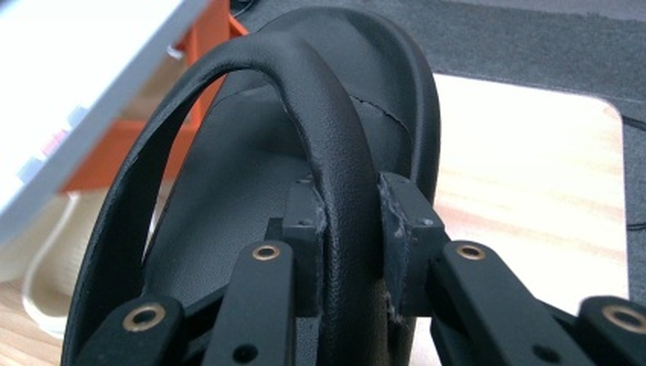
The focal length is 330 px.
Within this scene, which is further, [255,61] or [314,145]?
[255,61]

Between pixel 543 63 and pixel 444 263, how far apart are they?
1.363m

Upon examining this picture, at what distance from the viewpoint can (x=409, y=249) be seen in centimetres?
7.2

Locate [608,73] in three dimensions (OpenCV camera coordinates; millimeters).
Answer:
(932, -354, 1070)

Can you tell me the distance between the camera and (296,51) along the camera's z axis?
10.9 cm

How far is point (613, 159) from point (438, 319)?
0.291 meters

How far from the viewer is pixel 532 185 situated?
10.44 inches

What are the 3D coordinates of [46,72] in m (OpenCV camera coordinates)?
(-0.125, -0.050, 0.149)

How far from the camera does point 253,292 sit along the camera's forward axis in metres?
0.059

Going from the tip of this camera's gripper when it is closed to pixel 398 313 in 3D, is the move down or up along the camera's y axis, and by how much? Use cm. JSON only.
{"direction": "down", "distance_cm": 2.4}

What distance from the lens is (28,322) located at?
0.906 feet

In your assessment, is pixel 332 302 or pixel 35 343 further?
pixel 35 343

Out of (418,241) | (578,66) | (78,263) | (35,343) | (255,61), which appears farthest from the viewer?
(578,66)

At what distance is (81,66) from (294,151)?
10.2 centimetres

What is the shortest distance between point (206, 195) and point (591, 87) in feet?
4.328

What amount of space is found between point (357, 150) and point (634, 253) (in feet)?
3.658

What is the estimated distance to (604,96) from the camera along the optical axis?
1.032m

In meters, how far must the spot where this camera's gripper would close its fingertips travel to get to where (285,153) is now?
0.058

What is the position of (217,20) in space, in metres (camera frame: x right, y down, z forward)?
(-0.061, -0.093, 0.190)

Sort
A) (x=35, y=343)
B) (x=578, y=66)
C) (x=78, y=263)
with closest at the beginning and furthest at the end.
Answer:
(x=78, y=263) < (x=35, y=343) < (x=578, y=66)

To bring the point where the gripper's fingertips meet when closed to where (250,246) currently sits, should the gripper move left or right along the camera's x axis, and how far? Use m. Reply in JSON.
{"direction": "left", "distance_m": 0.025}

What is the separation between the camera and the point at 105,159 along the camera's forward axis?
0.474 feet

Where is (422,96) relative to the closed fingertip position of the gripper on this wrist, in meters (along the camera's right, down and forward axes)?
(0.033, -0.042, 0.026)

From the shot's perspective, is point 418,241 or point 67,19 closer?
point 418,241

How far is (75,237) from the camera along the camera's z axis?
0.243 meters

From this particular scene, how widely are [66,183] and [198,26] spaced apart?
0.333 feet

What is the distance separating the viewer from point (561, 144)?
27.8 cm
